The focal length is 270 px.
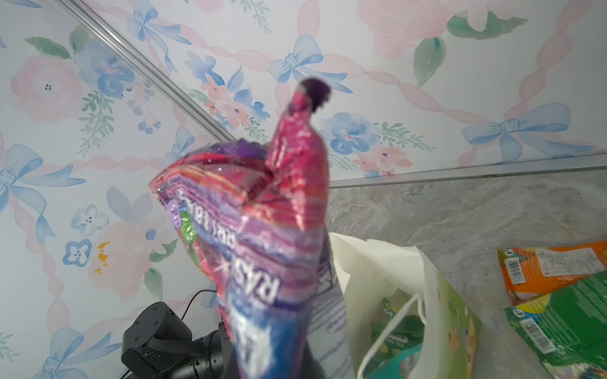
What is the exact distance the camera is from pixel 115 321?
0.646 meters

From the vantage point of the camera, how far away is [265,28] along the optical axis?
52.1 cm

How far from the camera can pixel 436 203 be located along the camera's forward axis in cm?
61.8

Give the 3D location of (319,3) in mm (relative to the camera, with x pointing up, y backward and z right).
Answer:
(296, -450, 24)

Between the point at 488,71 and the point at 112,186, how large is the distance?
828 millimetres

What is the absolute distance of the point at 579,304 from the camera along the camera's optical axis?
0.385 meters

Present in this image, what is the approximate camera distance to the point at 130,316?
0.671m

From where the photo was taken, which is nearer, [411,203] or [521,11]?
[521,11]

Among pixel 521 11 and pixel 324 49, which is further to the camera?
pixel 324 49

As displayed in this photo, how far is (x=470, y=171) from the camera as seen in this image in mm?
622

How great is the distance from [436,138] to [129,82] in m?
0.795

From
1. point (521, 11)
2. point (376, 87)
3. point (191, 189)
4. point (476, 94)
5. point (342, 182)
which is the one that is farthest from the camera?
point (342, 182)

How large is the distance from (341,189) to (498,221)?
0.377 m

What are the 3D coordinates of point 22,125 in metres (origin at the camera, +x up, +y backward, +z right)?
(0.135, -0.526, -0.634)

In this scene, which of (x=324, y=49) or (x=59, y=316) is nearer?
(x=324, y=49)

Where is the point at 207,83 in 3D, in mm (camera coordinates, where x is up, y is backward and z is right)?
(279, -716, -273)

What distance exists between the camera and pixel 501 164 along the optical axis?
0.591m

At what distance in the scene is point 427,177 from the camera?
0.674 metres

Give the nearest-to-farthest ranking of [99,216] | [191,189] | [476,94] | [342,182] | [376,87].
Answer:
[191,189]
[476,94]
[376,87]
[99,216]
[342,182]

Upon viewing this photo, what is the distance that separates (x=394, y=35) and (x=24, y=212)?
2.671 ft

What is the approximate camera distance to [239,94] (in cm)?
71.1

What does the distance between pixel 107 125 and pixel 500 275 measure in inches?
35.19

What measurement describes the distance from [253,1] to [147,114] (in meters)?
0.455
